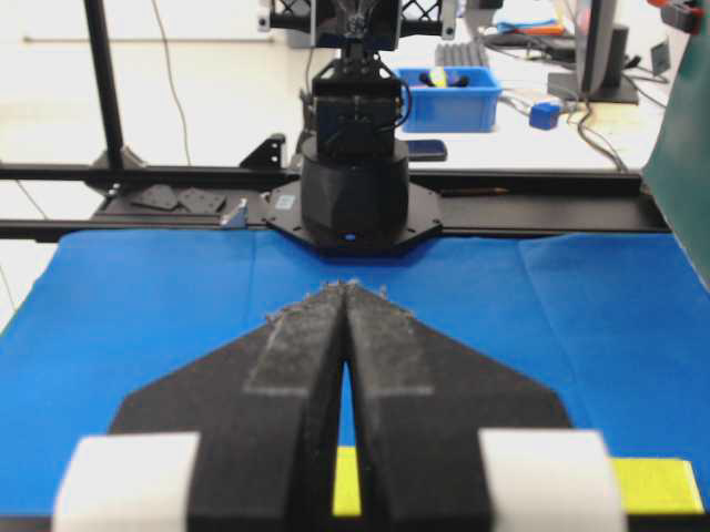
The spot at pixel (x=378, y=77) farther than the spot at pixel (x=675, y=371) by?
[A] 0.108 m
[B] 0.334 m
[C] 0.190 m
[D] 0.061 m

A

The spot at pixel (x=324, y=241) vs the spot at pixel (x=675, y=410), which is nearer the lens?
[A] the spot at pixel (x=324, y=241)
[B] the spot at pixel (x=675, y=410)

B

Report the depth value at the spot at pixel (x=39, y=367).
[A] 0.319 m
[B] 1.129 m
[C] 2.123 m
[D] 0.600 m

D

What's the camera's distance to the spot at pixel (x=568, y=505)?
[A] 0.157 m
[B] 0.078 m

B

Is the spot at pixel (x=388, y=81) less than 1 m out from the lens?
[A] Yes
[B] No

A

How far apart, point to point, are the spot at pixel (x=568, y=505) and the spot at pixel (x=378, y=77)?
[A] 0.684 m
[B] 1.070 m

A

